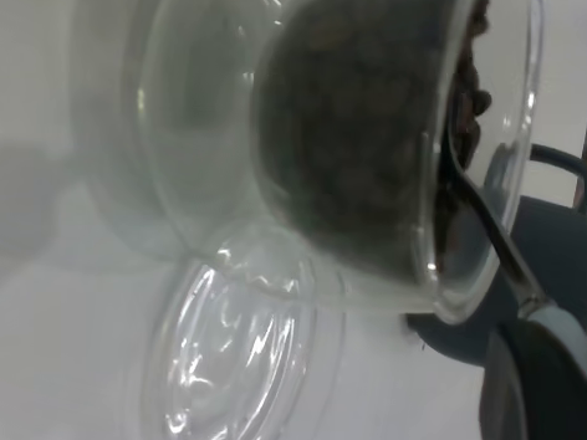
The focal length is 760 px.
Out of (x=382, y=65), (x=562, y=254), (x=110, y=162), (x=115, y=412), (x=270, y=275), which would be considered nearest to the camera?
(x=382, y=65)

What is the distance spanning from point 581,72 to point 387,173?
68.6 cm

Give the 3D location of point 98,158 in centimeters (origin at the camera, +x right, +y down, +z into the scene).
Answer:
(-4.7, -1.5, 18.3)

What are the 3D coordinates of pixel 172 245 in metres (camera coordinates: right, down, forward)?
(-0.035, 0.007, 0.216)

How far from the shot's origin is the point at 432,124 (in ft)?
0.468

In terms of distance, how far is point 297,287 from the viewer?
0.288 metres

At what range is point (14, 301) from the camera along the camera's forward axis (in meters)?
0.169

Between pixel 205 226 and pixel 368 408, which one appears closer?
pixel 205 226

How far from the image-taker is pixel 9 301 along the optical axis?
6.62 inches

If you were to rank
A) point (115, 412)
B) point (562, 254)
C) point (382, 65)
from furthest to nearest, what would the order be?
point (562, 254) > point (115, 412) > point (382, 65)

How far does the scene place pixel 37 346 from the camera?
7.01 inches

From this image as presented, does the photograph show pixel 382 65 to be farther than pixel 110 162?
No

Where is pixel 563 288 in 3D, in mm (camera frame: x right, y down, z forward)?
(124, 32, 357)

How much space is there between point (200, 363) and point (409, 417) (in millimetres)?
247

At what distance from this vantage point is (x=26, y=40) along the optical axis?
158 millimetres

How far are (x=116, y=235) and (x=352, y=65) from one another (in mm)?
79

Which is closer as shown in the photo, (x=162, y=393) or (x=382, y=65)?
(x=382, y=65)

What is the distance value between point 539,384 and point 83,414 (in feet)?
0.426

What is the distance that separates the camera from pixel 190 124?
0.691ft

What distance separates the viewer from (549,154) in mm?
417

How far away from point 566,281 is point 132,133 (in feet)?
0.789

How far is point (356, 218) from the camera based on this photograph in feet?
0.525

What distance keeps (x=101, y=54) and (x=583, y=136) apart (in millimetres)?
773
